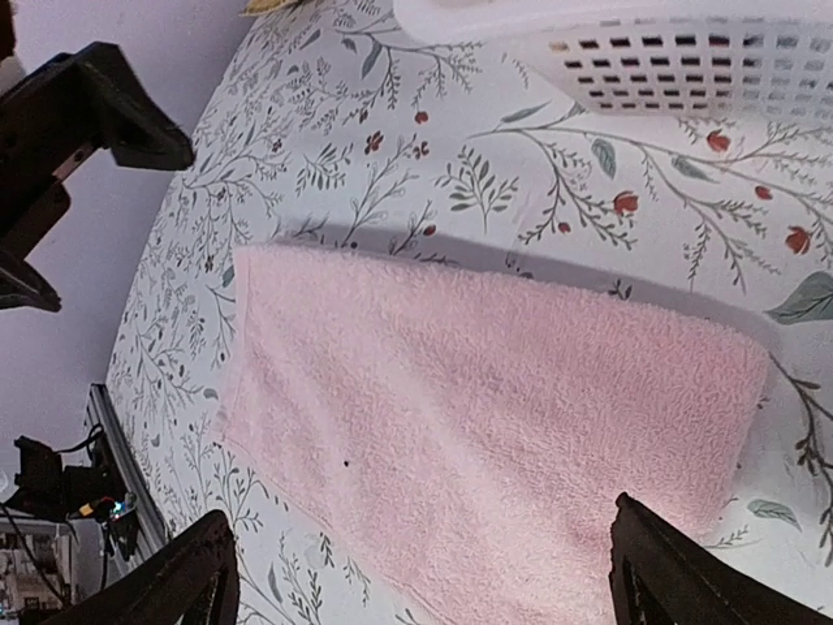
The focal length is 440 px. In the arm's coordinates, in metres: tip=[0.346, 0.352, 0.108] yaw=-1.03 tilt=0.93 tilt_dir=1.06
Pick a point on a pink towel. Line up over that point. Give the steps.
Pink towel: at (458, 417)
Where the gripper would land: (538, 499)
Offset right in the image: about -0.034 m
Offset up in the image: about 0.035 m
Image right, in the arm's axes = (cos(yaw), sin(yaw)) = (cos(-1.03), sin(-1.03)) = (0.515, -0.857)
Image up, in the arm's axes = (-sin(yaw), cos(yaw)) = (0.857, 0.515)
Move = offset right * image right + offset up * image up = -0.034 * (0.515, -0.857) + 0.035 * (0.857, 0.515) = (0.012, 0.047) m
New position = tip + move = (0.346, 0.352) + (0.012, 0.047) = (0.358, 0.399) m
Distance to move = sqrt(0.012^2 + 0.047^2) = 0.049 m
Lined up before the move (within 0.02 m)? 0.049 >= 0.02, so no
